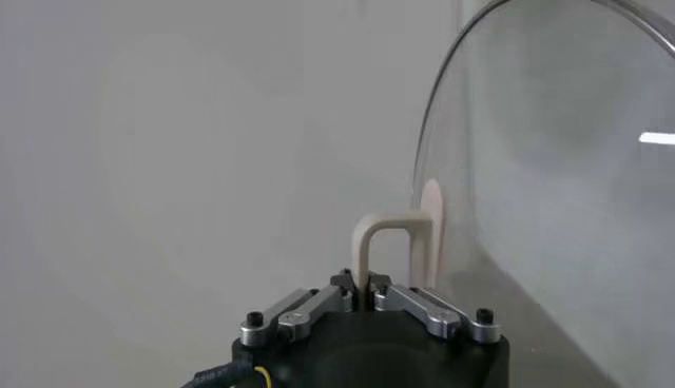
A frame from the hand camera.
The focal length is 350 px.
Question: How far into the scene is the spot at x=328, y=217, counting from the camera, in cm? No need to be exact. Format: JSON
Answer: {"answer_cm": 66}

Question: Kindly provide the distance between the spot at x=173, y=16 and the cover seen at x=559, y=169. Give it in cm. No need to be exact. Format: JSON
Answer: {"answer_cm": 62}

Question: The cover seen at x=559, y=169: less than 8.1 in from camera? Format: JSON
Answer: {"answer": false}

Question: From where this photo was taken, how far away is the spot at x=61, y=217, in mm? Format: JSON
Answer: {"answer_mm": 673}

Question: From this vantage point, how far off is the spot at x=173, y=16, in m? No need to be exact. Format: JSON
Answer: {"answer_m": 0.58}

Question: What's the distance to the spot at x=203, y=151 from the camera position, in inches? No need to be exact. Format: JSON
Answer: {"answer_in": 25}

